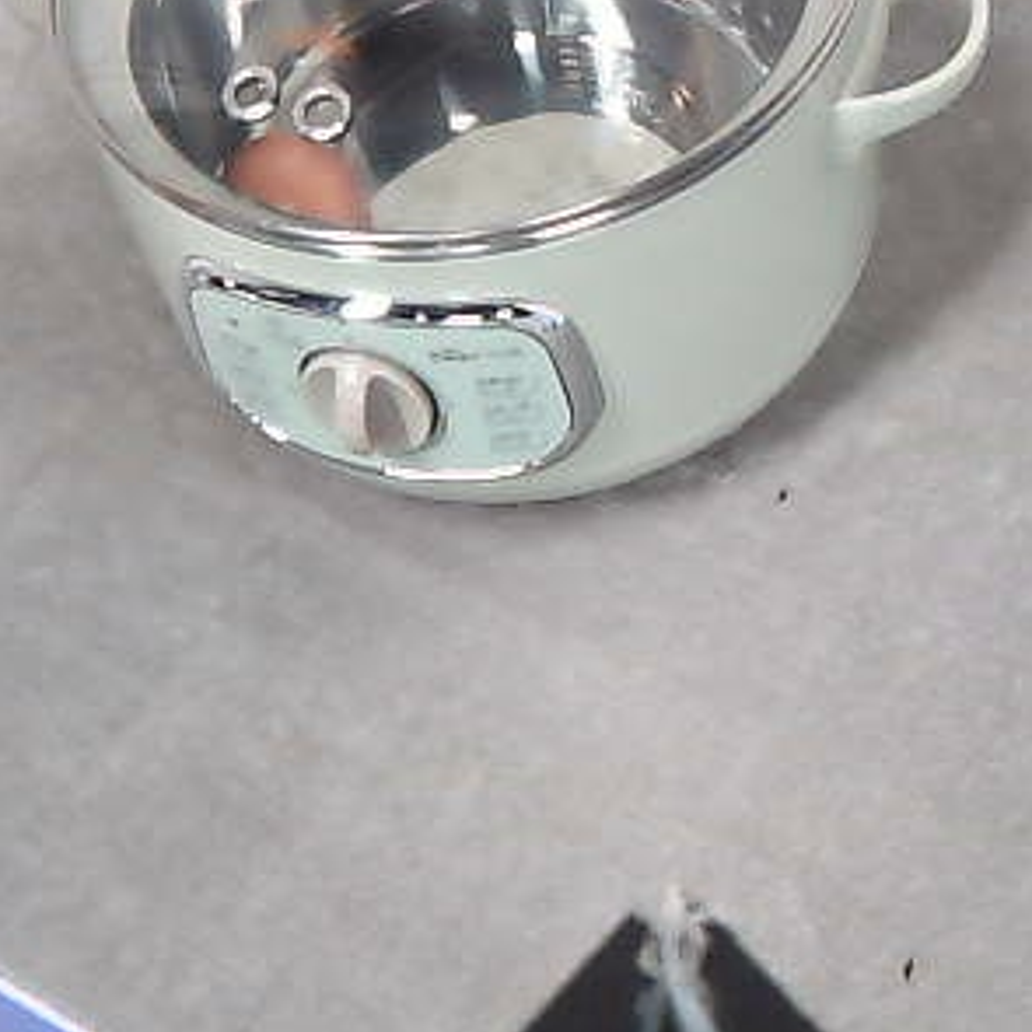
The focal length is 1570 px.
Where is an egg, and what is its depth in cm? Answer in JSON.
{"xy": [295, 176], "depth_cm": 50.5}
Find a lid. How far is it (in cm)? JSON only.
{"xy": [498, 82], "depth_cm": 55.8}
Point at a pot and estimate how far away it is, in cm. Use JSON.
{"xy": [624, 250], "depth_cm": 41.5}
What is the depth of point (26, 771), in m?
0.49
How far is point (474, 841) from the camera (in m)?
0.47
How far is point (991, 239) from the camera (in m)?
0.56
